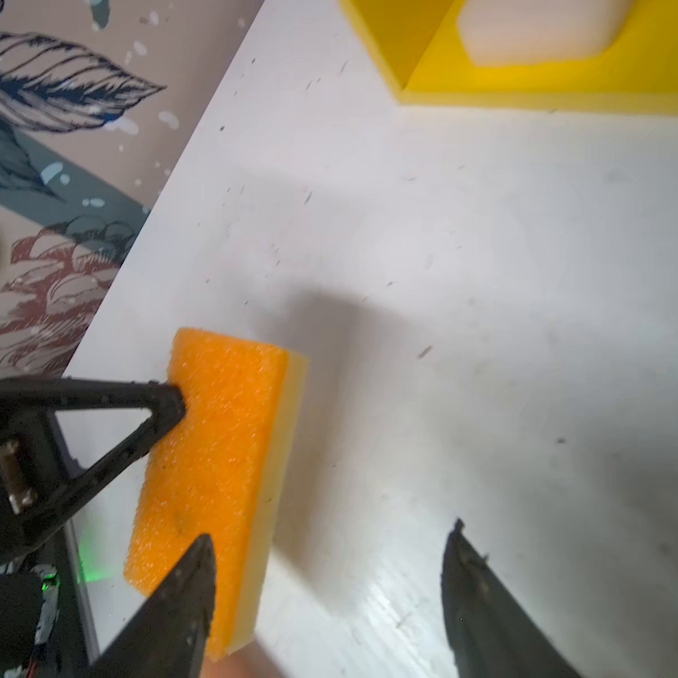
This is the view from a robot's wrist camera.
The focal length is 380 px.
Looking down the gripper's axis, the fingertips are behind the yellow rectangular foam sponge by 6.0 centimetres.
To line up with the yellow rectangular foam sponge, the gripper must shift left.
